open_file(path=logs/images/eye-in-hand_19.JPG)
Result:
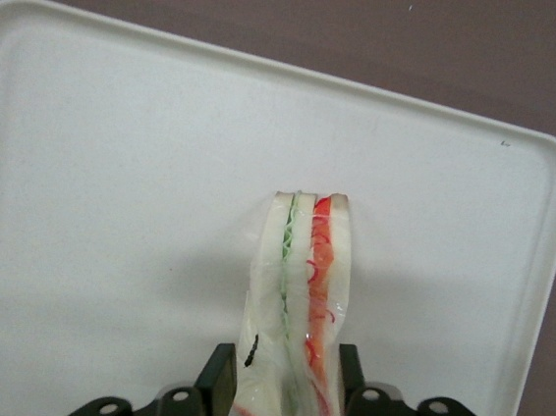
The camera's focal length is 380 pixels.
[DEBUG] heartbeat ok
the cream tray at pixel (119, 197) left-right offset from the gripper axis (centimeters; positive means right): -10.8
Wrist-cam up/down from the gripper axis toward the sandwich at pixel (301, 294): up
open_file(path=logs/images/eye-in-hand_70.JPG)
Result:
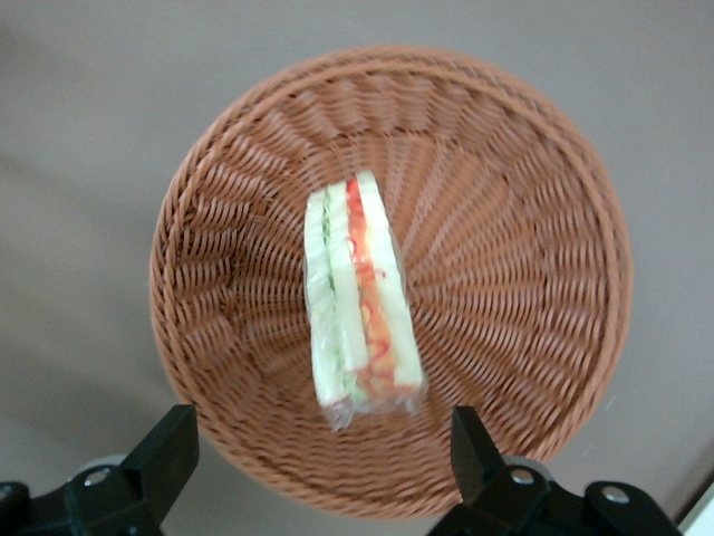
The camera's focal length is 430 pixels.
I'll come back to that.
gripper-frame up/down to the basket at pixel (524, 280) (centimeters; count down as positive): -2.5
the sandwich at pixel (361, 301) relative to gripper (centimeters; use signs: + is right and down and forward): [1.3, -3.0, 5.6]
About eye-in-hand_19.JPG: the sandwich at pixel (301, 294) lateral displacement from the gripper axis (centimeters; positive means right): 0.4
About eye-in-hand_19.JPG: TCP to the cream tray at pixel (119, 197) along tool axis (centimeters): 8.1
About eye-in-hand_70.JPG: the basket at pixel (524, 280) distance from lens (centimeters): 30.0
